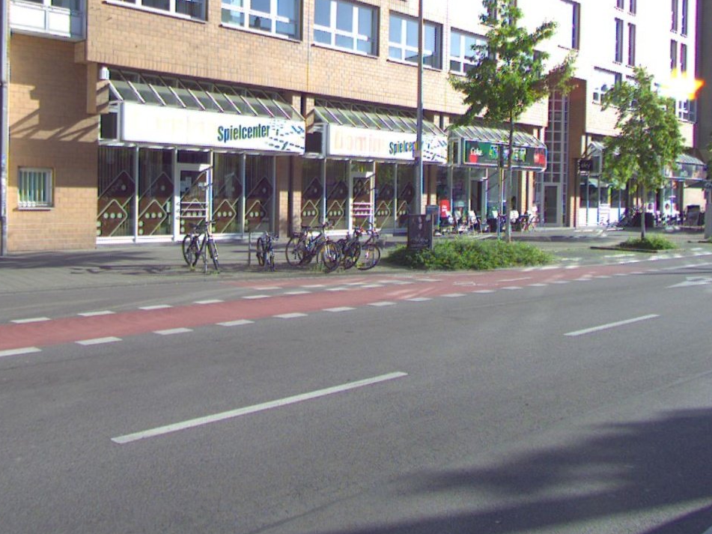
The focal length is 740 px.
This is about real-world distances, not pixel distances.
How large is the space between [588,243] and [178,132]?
15515 millimetres

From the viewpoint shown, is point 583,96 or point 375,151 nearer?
point 375,151

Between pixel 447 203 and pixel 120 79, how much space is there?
16347 millimetres

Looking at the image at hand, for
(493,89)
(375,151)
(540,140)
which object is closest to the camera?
(493,89)

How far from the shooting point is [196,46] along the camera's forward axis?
20135 millimetres

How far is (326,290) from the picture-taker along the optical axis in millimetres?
13050

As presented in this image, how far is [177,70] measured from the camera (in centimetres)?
1979

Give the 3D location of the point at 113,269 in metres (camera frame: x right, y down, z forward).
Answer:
(-4.99, 0.08, 14.85)

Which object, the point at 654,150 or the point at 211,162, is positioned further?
the point at 654,150

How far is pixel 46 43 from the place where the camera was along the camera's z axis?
17393 mm

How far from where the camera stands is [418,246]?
19443 millimetres

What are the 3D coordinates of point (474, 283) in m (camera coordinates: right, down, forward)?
(2.19, 0.28, 14.77)

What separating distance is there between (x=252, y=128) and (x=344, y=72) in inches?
199

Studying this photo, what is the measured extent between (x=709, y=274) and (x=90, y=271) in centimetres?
1345

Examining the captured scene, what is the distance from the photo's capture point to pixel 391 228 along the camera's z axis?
28.9 metres

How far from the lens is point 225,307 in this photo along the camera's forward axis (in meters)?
10.6

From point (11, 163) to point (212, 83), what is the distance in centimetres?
684

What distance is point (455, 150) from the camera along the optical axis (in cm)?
3529

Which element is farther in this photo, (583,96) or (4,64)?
(583,96)

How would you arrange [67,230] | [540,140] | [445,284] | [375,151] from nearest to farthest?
[445,284] → [67,230] → [375,151] → [540,140]

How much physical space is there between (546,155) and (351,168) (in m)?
11.6

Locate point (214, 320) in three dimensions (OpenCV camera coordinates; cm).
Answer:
(-180, 66, 939)

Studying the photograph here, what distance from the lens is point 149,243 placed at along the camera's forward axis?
20331 mm
